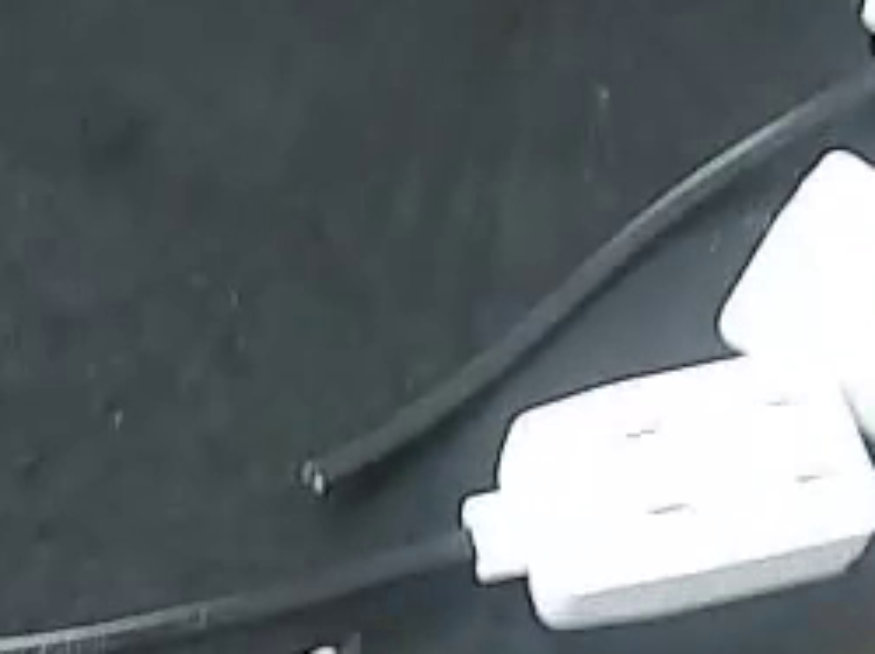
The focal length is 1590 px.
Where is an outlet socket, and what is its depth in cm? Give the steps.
Location: (684, 501)
Edge pixels: (470, 539), (865, 445)
Span in pixels = sqrt((865 - 470)^2 + (539 - 445)^2) = 406 px
Physical span: about 5.6 cm
Depth = focal length * physical span / span in pixels = 1590 * 5.6 / 406 = 21.9 cm
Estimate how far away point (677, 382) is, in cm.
22.8
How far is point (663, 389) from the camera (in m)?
0.23
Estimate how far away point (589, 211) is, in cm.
26.2
